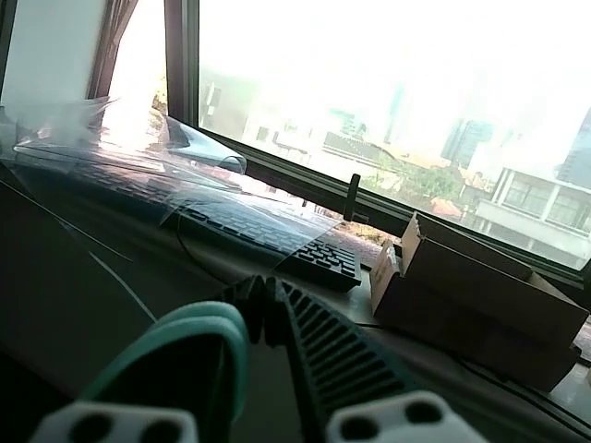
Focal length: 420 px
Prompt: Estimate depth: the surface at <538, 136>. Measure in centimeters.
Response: 83.1 cm

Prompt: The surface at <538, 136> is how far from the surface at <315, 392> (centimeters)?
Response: 90.0 cm

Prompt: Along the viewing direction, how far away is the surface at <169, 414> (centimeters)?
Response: 7.5 cm

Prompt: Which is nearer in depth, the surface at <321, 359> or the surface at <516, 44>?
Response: the surface at <321, 359>

